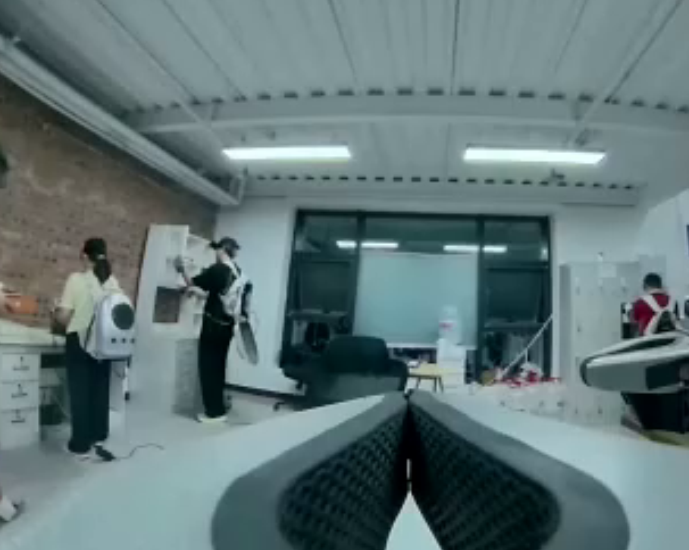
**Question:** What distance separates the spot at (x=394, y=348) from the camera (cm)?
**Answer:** roughly 449.0 centimetres

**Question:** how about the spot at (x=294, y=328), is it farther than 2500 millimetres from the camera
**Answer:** yes

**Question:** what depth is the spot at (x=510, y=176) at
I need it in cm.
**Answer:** roughly 378.2 centimetres

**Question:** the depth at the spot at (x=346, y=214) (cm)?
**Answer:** roughly 486.2 centimetres

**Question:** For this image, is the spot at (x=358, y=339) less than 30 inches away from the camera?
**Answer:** no

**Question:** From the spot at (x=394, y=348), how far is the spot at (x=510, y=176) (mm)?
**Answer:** roughly 2674 millimetres

